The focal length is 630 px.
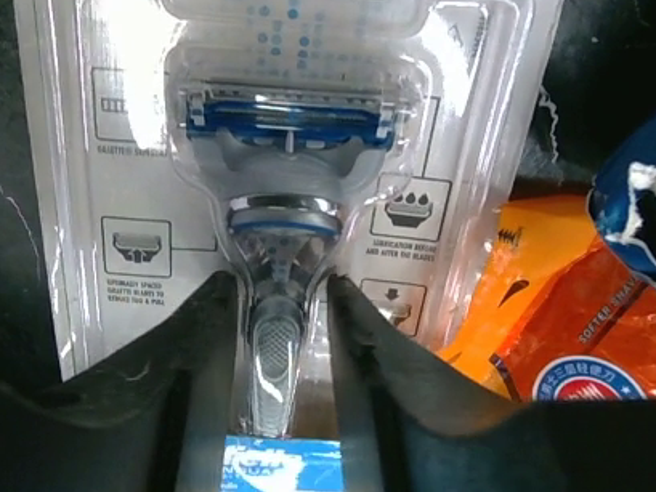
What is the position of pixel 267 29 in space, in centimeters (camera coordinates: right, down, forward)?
(-1.2, -4.3, 12.0)

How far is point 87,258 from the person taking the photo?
147mm

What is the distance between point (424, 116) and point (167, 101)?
53 mm

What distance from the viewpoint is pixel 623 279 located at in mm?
137

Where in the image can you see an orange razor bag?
(578, 332)

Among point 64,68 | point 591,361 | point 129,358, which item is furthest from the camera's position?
point 591,361

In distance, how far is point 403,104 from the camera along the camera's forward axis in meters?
0.128

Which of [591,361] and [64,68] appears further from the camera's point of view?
[591,361]

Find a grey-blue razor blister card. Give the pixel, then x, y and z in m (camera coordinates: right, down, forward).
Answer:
(289, 92), at (-0.008, -0.030, 0.120)

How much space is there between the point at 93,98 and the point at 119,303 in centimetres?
5.4

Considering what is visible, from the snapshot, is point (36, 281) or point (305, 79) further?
point (36, 281)

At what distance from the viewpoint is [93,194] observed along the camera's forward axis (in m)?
0.138

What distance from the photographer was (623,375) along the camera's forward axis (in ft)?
0.458

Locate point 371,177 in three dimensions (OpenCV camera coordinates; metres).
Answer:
(0.009, -0.014, 0.127)

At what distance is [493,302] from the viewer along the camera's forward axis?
0.142 meters

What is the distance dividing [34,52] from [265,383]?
0.283ft

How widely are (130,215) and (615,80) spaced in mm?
108

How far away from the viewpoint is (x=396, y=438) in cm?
6.6

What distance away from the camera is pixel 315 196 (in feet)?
0.415
